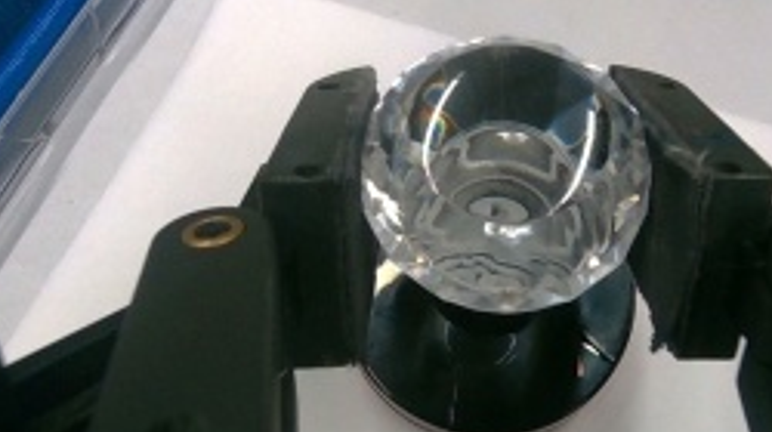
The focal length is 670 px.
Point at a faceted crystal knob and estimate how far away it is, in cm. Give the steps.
Pixel: (504, 162)
Edges: (366, 162), (646, 190)
Apparent span = √((646 - 366)² + (190 - 162)²) = 281 px
Real span ≈ 3.9 cm
Depth = focal length × real span / apparent span = 670 × 3.9 / 281 = 9.3 cm
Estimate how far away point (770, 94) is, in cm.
16.3
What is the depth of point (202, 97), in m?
0.156
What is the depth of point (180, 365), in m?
0.058
